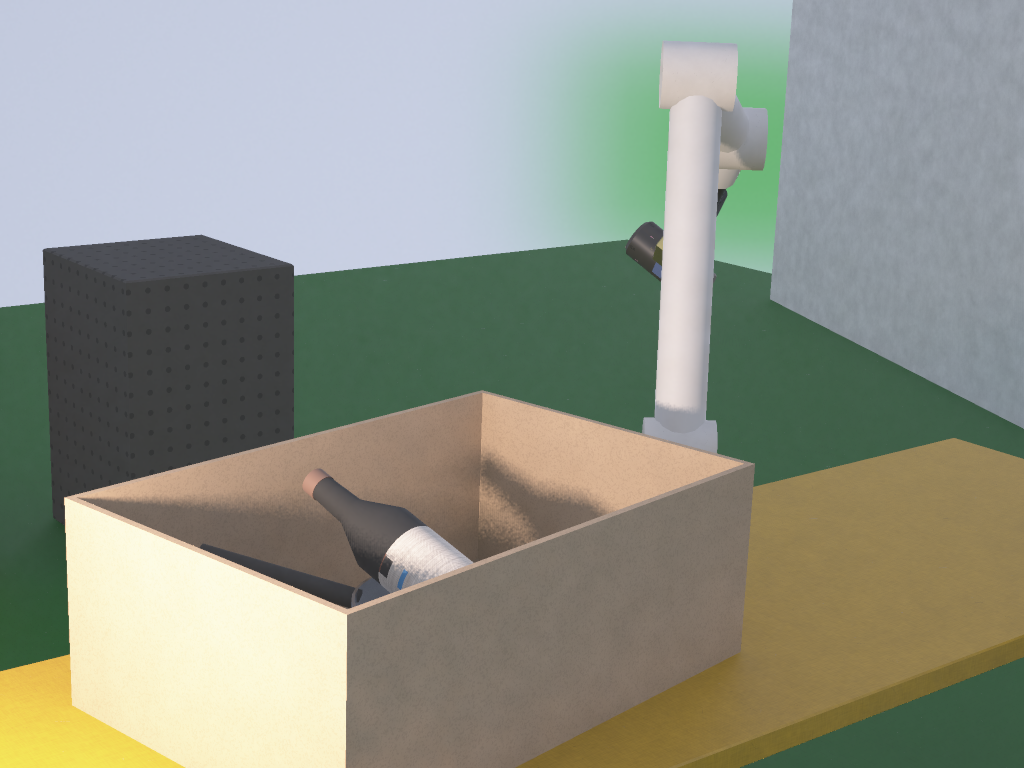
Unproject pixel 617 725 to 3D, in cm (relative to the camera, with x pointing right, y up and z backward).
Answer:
(10.6, -34.3, -166.4)

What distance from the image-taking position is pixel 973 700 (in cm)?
318.5

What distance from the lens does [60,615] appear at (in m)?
3.424

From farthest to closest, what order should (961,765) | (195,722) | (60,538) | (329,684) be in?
(60,538) → (961,765) → (195,722) → (329,684)

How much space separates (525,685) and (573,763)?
0.312ft

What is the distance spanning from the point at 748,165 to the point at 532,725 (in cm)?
95.5

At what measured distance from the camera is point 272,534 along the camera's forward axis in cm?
181.6

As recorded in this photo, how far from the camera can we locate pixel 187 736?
5.048ft

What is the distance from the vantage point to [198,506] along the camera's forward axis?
1.728 meters

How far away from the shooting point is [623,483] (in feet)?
6.267

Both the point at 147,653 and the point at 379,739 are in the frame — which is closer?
the point at 379,739

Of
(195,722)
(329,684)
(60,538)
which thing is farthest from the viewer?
(60,538)

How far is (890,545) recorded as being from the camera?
2.200 meters

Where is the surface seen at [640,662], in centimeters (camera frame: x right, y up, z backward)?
(13.2, -28.5, -170.0)

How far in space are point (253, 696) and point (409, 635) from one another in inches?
6.20

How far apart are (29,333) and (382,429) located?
13.631 ft

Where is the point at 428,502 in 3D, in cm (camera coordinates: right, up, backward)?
(-10.1, -14.3, -200.0)

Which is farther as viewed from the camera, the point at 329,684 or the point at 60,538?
the point at 60,538

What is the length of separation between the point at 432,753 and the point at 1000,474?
1.338m

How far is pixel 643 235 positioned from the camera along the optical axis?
8.097 ft

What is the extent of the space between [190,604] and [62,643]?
1.916 m

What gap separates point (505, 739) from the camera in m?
1.552

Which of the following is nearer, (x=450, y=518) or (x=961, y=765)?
(x=450, y=518)
